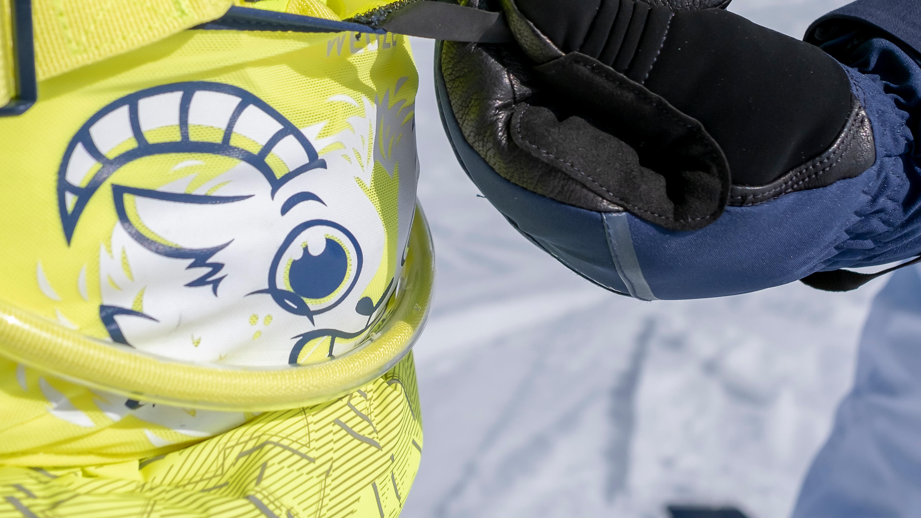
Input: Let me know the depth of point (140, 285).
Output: Approx. 48.3 centimeters.
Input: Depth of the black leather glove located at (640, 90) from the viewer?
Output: Approx. 55.8 centimeters.
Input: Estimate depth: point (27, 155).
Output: Approx. 46.4 centimeters.
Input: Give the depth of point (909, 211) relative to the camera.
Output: Approx. 61.8 centimeters.
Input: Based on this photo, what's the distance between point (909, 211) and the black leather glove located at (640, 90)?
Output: Approx. 16.0 centimeters.
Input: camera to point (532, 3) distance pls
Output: Approx. 56.7 centimeters.
